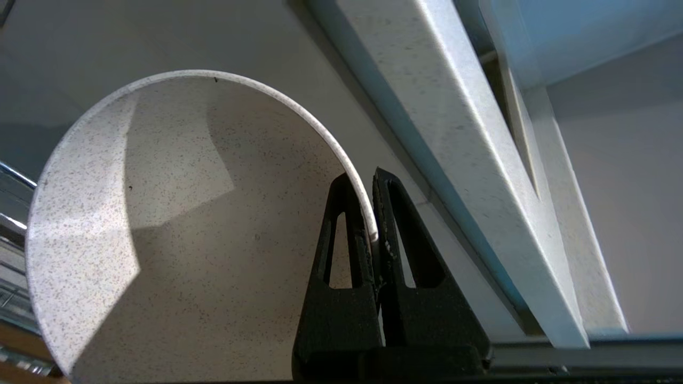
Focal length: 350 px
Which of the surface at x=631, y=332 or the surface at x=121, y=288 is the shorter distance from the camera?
the surface at x=121, y=288
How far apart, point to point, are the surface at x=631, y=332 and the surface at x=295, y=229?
around 459 mm
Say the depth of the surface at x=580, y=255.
around 473 mm
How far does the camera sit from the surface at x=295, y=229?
around 168 mm
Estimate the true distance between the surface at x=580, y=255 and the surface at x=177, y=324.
around 511 mm
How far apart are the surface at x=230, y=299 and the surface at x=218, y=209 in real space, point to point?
around 46 mm
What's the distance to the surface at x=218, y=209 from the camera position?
around 175 mm
